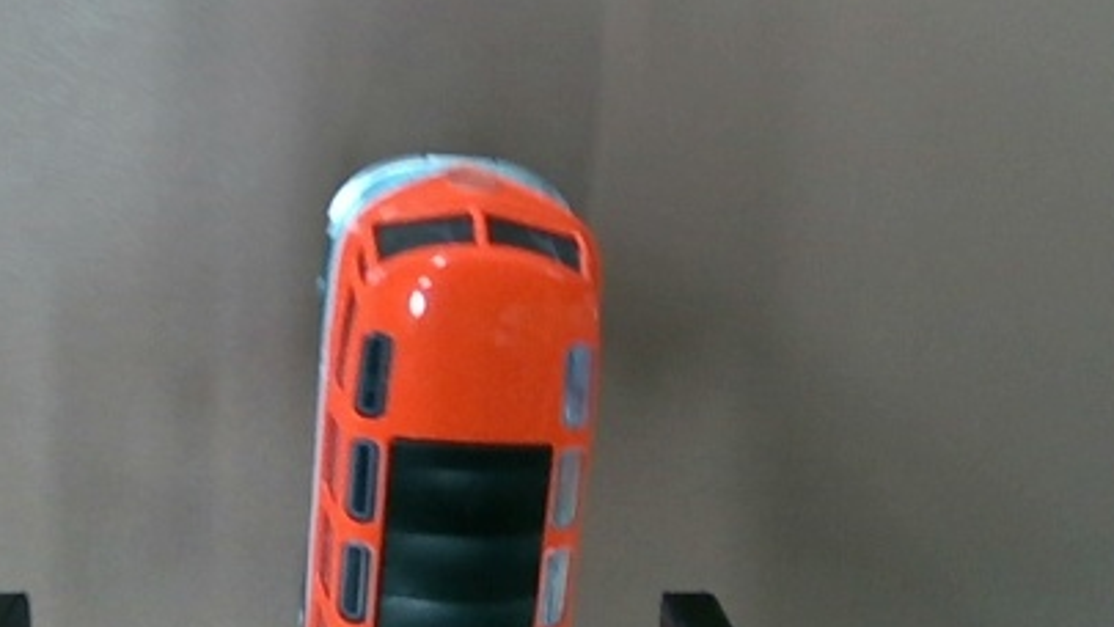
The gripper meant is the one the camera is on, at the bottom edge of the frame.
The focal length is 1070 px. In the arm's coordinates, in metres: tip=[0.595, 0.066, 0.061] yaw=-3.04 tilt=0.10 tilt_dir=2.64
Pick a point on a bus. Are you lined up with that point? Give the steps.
Bus: at (455, 518)
Going straight down, the gripper lands at: (348, 612)
Gap right in the picture ≈ 0.017 m
Gap up in the picture ≈ 0.015 m
Picture right, in the arm's axes = (cos(yaw), sin(yaw)) = (cos(-3.04), sin(-3.04)) = (-0.995, -0.101)
Picture up, in the arm's axes = (-sin(yaw), cos(yaw)) = (0.101, -0.995)
Move = gap right × picture right + gap up × picture up = 0.017 × (-0.995, -0.101) + 0.015 × (0.101, -0.995) = (-0.015, -0.017) m
Goal = tip + move = (0.595, 0.066) + (-0.015, -0.017) = (0.580, 0.049) m
Length of the move = √((-0.015)² + (-0.017)²) = 0.023 m
Lined up (within 0.02 m)? 0.023 ≥ 0.02, so no
